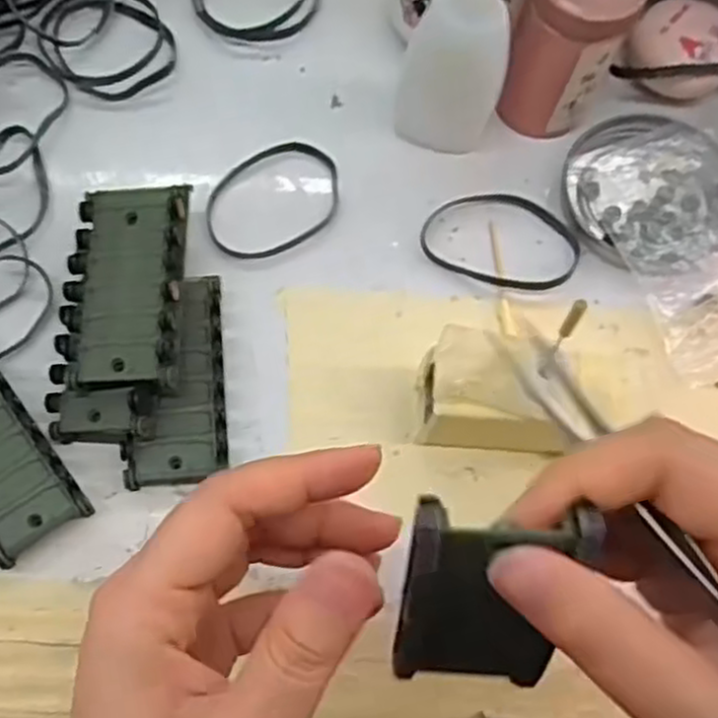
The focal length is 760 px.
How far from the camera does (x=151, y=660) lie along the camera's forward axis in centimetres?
17.2

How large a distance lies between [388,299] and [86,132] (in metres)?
0.16

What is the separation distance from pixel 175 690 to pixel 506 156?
305 millimetres

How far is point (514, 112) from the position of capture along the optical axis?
401mm

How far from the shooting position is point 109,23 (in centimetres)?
40.2

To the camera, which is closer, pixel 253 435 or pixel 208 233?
pixel 253 435

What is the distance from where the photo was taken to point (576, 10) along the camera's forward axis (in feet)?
1.16

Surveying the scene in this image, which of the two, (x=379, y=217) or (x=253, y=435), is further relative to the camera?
(x=379, y=217)

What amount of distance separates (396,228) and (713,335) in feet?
0.48

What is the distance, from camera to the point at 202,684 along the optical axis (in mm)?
179

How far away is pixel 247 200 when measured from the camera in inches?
14.30

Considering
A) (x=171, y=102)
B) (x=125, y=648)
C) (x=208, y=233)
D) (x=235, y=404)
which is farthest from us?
(x=171, y=102)

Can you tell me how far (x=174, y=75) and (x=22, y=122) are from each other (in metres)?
0.08

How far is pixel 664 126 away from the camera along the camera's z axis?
40.0 centimetres

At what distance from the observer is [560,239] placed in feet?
1.23

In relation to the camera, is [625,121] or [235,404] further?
[625,121]

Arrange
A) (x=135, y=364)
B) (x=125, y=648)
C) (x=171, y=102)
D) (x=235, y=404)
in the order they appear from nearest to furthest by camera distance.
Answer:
(x=125, y=648)
(x=135, y=364)
(x=235, y=404)
(x=171, y=102)

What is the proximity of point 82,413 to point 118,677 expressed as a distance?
14.6 cm

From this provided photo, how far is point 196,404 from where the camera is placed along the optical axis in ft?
1.00

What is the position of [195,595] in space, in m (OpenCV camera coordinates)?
(-0.043, 0.061, 0.187)

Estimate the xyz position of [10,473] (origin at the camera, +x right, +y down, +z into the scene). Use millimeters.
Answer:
(-138, 45, 283)

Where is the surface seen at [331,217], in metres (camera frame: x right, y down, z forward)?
(-0.015, -0.062, 0.370)

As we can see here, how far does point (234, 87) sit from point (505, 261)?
0.16 meters
